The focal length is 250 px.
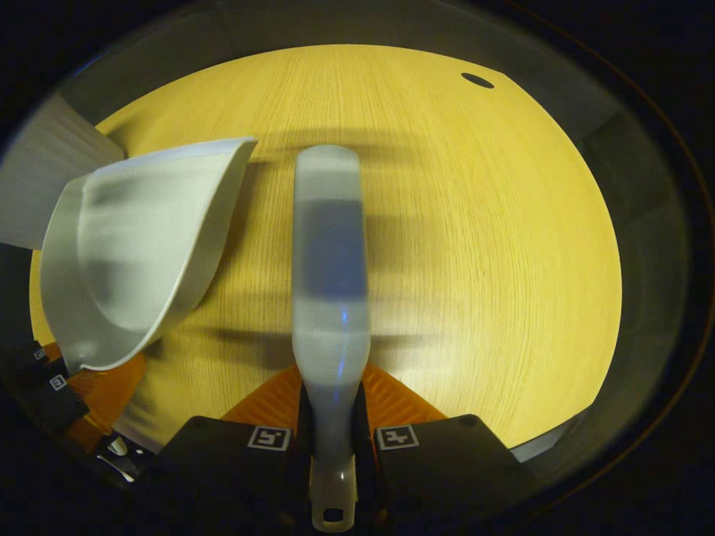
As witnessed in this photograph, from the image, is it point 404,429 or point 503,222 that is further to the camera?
point 503,222

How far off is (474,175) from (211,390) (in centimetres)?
27.7

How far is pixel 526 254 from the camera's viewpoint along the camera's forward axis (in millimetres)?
159

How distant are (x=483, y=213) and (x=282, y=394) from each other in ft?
0.609

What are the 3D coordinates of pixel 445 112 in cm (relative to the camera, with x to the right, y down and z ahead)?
(9.1, -16.8, 17.0)

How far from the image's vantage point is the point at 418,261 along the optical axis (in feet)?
0.491

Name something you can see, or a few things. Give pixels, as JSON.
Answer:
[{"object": "small broom", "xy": [331, 275]}]

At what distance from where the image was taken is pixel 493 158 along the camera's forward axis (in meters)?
0.168

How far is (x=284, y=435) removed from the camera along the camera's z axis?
5.9cm

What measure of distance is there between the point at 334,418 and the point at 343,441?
0.017 m

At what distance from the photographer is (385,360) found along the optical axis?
0.140m

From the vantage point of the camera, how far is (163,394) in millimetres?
122

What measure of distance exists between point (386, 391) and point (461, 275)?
0.098 meters

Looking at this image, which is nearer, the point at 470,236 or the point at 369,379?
the point at 369,379

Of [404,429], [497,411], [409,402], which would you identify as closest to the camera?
[404,429]

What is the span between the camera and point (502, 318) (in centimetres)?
15.1

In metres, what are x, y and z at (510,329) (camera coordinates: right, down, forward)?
(0.120, 0.052, 0.151)

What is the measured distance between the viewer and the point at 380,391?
10.1 cm
